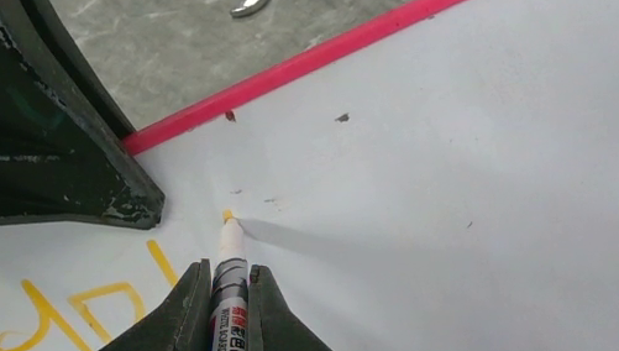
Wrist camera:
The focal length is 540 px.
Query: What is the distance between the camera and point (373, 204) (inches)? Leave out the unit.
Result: 8.0
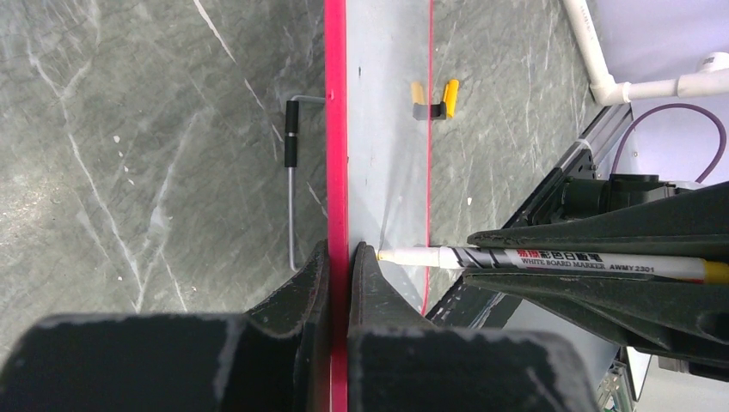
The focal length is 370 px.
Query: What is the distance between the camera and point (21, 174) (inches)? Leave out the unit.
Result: 8.6
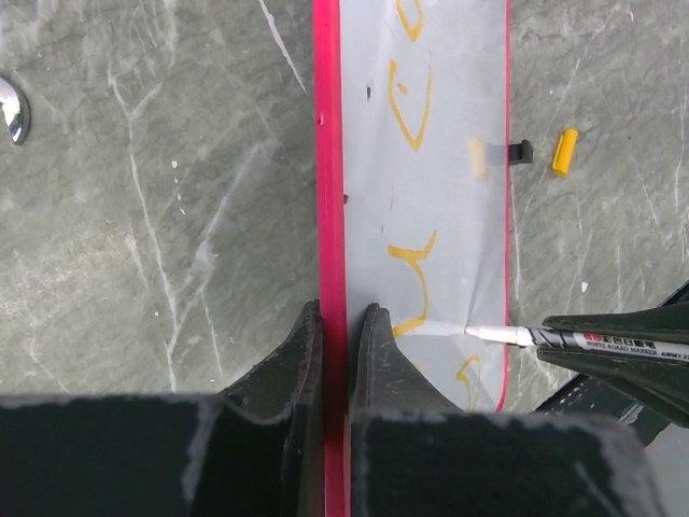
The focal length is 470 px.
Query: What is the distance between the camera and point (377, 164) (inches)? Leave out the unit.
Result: 6.0
